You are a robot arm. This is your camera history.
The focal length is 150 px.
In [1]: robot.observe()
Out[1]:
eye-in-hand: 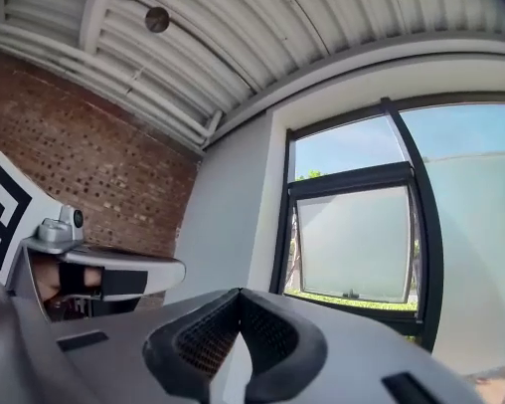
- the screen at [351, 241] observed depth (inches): 37.3
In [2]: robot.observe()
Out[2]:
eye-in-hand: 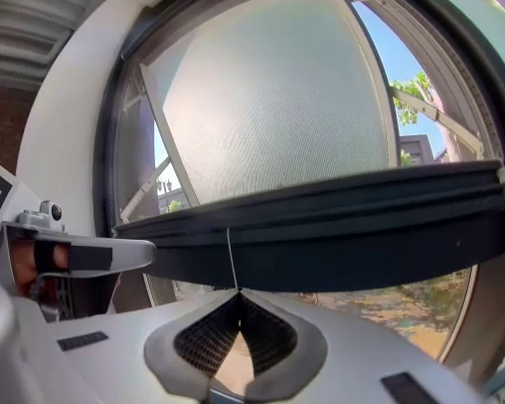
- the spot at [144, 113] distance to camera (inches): 19.8
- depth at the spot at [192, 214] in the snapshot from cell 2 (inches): 7.9
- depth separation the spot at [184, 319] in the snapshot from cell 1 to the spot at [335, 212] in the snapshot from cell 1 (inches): 38.4
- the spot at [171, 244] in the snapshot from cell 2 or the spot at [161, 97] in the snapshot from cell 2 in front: spot at [171, 244] in the snapshot from cell 2
